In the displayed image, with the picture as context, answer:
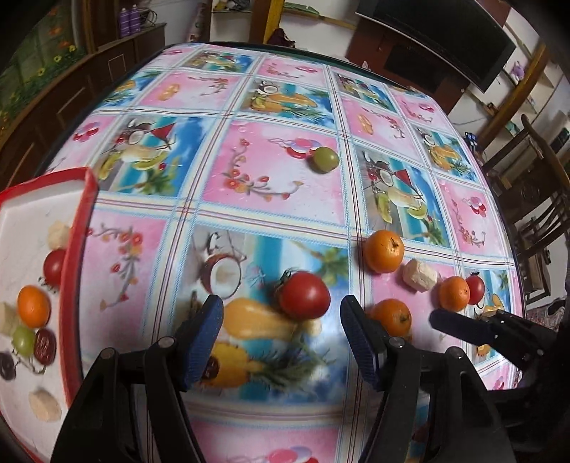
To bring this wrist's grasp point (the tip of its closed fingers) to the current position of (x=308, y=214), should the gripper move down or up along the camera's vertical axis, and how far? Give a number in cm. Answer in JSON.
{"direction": "up", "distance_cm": 5.8}

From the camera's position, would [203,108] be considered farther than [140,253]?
Yes

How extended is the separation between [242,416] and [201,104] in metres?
0.333

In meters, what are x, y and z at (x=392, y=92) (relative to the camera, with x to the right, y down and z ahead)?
(0.262, -0.356, 0.389)

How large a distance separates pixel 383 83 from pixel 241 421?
0.664 metres

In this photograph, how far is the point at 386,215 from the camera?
20.7 cm

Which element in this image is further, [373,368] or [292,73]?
[292,73]

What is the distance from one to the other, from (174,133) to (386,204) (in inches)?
9.74

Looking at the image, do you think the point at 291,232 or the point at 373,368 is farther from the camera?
the point at 291,232

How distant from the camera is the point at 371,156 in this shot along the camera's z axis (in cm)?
24.5

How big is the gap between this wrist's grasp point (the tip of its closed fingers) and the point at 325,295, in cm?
2.8

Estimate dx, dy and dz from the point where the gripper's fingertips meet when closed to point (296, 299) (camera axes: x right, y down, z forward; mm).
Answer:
(9, 1, 0)

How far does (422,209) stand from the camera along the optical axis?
225 millimetres

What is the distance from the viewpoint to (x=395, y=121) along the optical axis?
0.317 meters

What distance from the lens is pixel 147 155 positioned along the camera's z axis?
18.6 cm

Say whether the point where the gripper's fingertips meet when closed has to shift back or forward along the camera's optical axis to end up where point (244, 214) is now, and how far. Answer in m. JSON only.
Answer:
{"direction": "forward", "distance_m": 0.046}

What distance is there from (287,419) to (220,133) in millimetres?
271

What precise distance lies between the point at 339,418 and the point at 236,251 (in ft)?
0.494

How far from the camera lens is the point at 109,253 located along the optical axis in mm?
139

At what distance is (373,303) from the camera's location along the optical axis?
16.3 cm

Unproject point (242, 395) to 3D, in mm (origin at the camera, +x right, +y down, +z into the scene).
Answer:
(-27, 103, 118)

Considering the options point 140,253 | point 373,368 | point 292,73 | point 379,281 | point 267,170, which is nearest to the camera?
point 373,368

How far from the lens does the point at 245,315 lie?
0.470ft

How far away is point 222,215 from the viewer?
0.172 m

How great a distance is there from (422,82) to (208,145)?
1.836 metres

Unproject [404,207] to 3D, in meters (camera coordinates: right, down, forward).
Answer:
(0.138, -0.037, 0.219)

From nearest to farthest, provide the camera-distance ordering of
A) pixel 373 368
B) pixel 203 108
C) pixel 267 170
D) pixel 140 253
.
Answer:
pixel 373 368 < pixel 140 253 < pixel 267 170 < pixel 203 108
